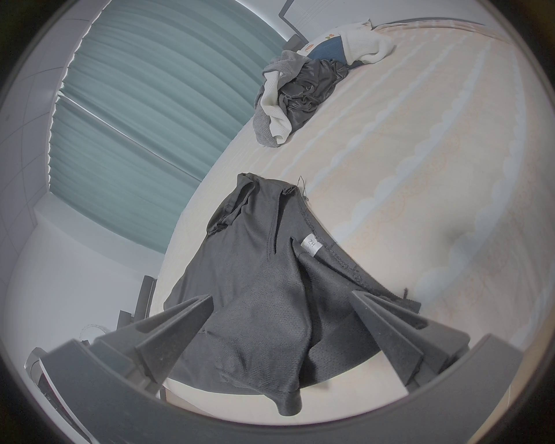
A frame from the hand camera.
**Question:** Please tell me the depth of the point at <290, 201> as seen from the camera. [inches] A rough figure will do.
**Answer:** 8 inches

**Question:** Is it the point at <393, 300> or the point at <378, 189> that's farther from the camera?
**Answer:** the point at <378, 189>

**Question:** Estimate the distance from the camera to the point at <316, 144>. [inches] A rough figure will do.
**Answer:** 8 inches

**Question:** How far off is the point at <395, 247> from the point at <214, 248> in inches? A rough figure will do.
**Answer:** 12 inches

**Question:** What distance is the point at <364, 234> from the camera at in inches? A rough figure will do.
**Answer:** 4 inches

**Question:** How far is the point at <214, 248> from where the picture was taken in inches? A rough figure will do.
**Answer:** 12 inches

**Question:** Find the distance between the point at <395, 247> and the camera. [inches] A rough figure will do.
**Answer:** 3 inches

